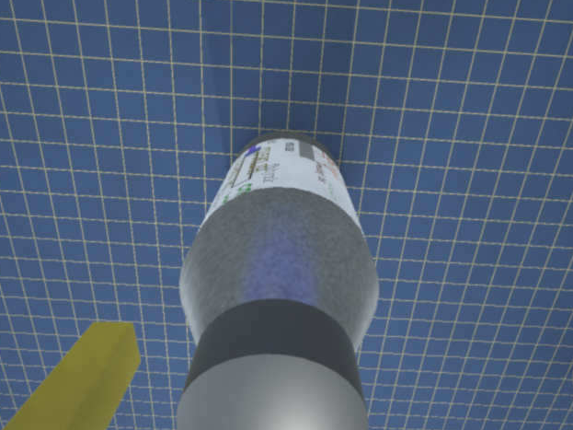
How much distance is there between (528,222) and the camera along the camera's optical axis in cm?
16.8

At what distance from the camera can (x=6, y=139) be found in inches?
6.17

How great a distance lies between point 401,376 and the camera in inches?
8.08

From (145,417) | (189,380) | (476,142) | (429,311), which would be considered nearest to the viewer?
(189,380)

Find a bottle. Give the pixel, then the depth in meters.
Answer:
(278, 300), 0.065 meters

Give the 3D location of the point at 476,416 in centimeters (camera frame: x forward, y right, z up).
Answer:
(21.7, 10.8, -11.4)

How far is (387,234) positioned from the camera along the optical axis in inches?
6.75

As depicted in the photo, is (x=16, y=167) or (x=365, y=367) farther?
(x=365, y=367)

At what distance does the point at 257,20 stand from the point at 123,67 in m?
0.053

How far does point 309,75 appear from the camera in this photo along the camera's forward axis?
0.145 metres

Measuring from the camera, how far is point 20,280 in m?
0.184

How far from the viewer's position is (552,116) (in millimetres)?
150

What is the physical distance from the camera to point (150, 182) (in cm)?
16.3

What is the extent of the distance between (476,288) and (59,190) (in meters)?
0.194

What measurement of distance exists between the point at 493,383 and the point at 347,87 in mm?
176

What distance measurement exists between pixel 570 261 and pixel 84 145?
22.0 cm

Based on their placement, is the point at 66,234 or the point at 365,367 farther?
the point at 365,367

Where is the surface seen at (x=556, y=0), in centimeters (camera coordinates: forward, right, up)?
(13.4, 9.4, 7.5)
